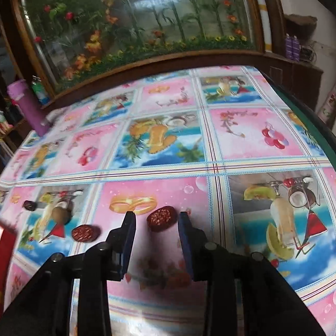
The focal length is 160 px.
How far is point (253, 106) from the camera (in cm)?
23.1
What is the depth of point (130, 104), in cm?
34.1
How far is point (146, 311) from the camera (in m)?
0.093
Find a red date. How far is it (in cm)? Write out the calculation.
Pixel: (161, 216)
Opposite edges: (148, 227), (177, 211)
Size in pixels = √((177 - 148)² + (227 - 211)²) = 33 px
True size ≈ 3.1 cm
Depth = focal length · true size / size in pixels = 160 · 3.1 / 33 = 15.0 cm
